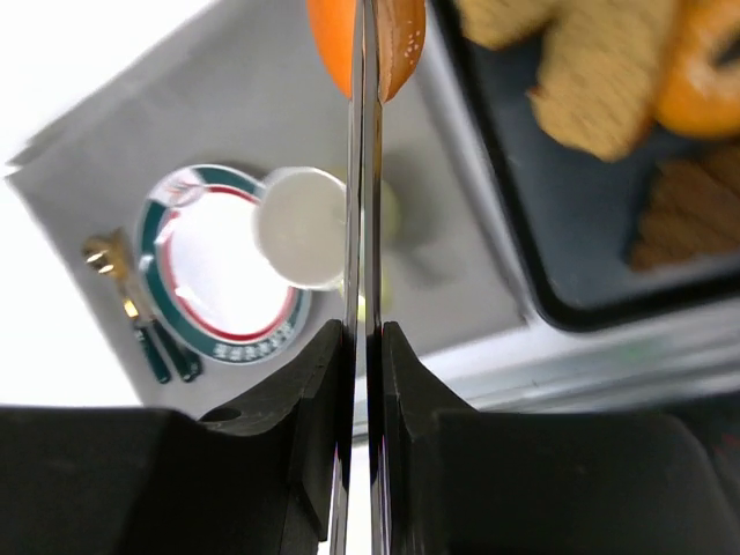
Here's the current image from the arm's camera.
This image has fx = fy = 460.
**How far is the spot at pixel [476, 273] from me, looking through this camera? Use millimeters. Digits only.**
372

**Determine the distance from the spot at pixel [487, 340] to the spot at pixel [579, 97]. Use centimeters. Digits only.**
20.3

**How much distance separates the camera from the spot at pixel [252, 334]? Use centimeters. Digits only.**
46.2

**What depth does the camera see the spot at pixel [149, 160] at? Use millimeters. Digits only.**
453

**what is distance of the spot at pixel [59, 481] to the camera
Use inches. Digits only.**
1.2

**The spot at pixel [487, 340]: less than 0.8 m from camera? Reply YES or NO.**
YES

